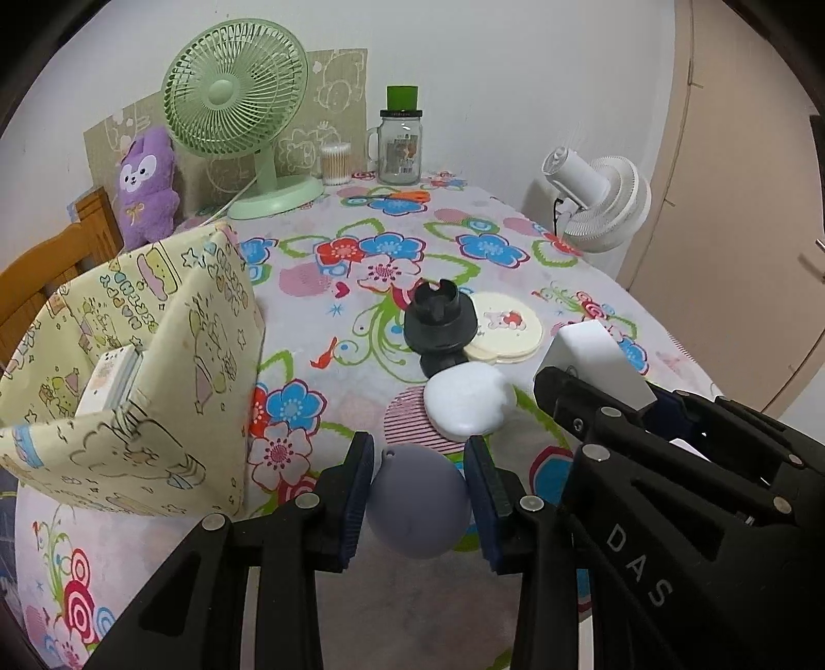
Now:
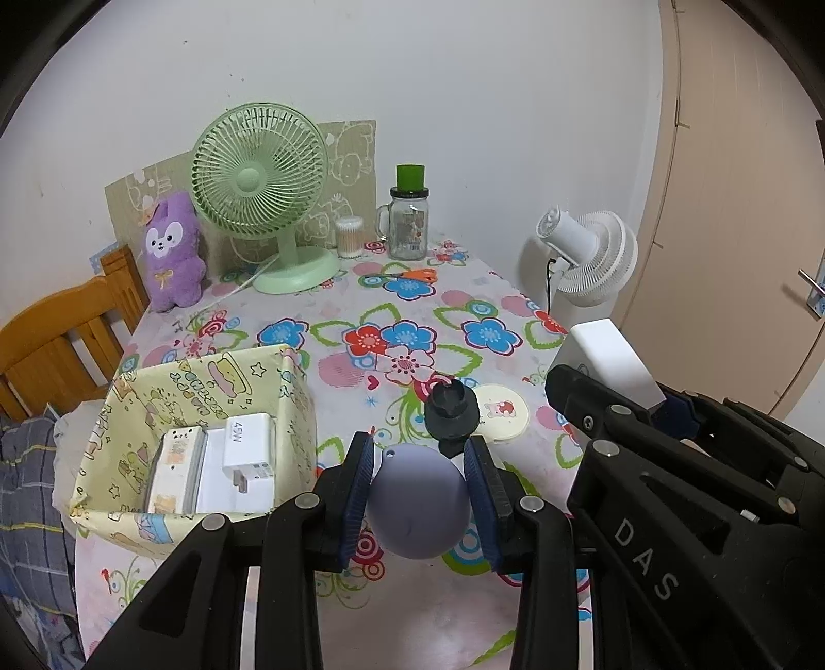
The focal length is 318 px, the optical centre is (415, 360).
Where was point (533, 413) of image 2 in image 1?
[547, 329]
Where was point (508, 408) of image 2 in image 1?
[515, 320]
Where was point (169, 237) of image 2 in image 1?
[142, 171]
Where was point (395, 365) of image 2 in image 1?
[372, 273]
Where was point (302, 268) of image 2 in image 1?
[280, 192]
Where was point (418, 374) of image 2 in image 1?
[400, 282]
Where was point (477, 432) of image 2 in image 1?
[474, 344]
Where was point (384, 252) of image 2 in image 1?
[373, 179]
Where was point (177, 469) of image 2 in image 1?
[99, 392]
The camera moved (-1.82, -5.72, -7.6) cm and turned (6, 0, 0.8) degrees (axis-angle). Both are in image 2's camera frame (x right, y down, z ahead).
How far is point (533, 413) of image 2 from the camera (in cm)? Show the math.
In image 1: (547, 329)
Lens distortion: too large to triangulate
Depth by eye ≈ 32.2 cm
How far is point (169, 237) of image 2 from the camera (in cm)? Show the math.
In image 1: (142, 171)
Lens distortion: too large to triangulate
Depth by eye ≈ 41.6 cm
